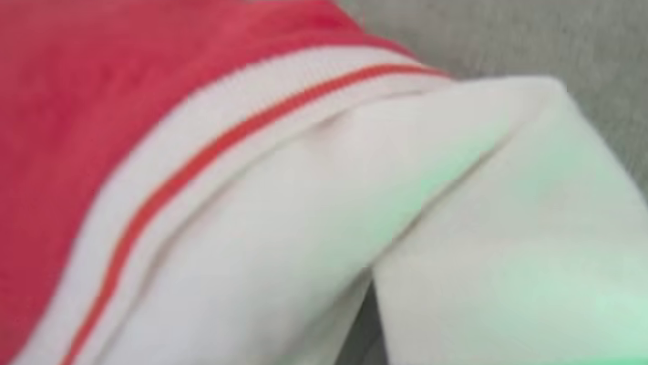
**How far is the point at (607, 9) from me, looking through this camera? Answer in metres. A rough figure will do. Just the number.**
0.16

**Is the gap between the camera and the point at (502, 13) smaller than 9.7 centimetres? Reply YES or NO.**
NO

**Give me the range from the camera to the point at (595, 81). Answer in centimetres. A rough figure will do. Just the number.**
15

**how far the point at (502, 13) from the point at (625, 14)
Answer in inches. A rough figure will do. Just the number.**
2

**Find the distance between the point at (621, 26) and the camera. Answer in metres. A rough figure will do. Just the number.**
0.15

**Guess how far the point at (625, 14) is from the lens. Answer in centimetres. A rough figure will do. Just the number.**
15

